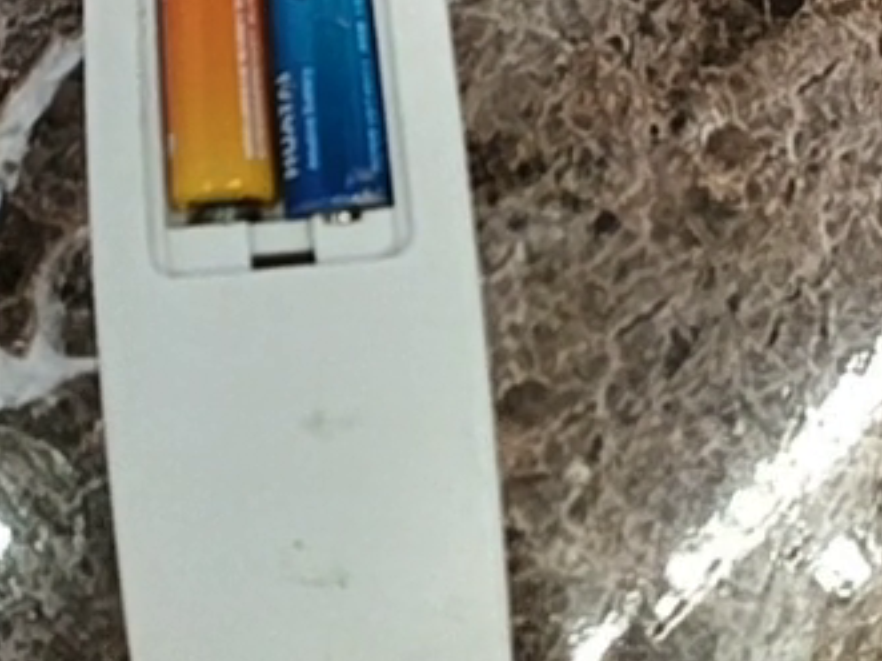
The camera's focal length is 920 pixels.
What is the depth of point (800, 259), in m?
0.10
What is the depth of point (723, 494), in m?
0.10
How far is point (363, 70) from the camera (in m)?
0.08
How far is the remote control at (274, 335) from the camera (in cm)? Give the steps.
True span ≈ 3.5 cm
Edge pixels: (99, 351), (484, 316)
Span in the image = √((484 - 99)² + (351 - 316)²) = 387 px
Depth = focal length × true span / span in the image = 920 × 3.5 / 387 = 8.3 cm
